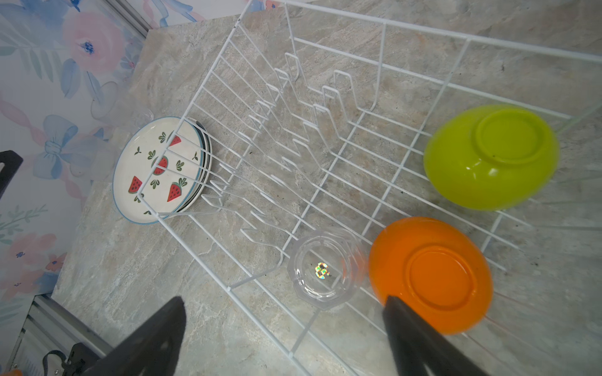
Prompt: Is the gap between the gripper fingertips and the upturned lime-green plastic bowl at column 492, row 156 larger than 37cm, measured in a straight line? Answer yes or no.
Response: no

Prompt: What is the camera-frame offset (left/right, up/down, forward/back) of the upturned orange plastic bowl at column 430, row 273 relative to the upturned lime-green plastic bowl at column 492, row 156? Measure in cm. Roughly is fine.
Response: left by 6cm, down by 10cm, forward by 0cm

